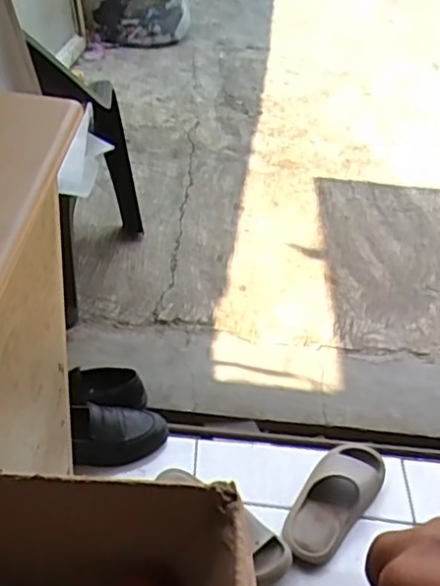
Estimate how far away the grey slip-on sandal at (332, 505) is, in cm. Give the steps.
Edge pixels: (374, 448), (293, 556)
Real size ≈ 24.0 cm
Size in pixels = √((374 − 293)² + (556 − 448)²) = 135 px
Focal length ≈ 640 px
Distance from the camera = focal length × real size ÷ size in pixels = 640 × 24.0 ÷ 135 = 113.8 cm
